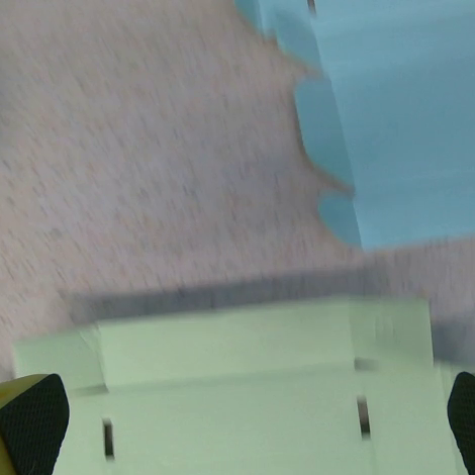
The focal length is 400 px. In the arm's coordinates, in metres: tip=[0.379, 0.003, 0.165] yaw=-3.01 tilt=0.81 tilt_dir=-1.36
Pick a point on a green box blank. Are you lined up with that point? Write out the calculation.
Green box blank: at (231, 384)
Spot straight below the gripper: (277, 391)
Error right in the picture ≈ -0.027 m
Error up in the picture ≈ 0.004 m
Picture right, in the arm's axes = (cos(yaw), sin(yaw)) = (cos(-3.01), sin(-3.01)) = (-0.991, -0.131)
Picture up, in the arm's axes = (-sin(yaw), cos(yaw)) = (0.131, -0.991)
Move = error right * picture right + error up * picture up = -0.027 * (-0.991, -0.131) + 0.004 * (0.131, -0.991) = (0.027, 0.000) m
Target = tip + move = (0.379, 0.003) + (0.027, 0.000) = (0.406, 0.003) m
Length of the move = sqrt(0.027^2 + 0.000^2) = 0.027 m
Lined up (within 0.02 m)? 0.027 >= 0.02, so no
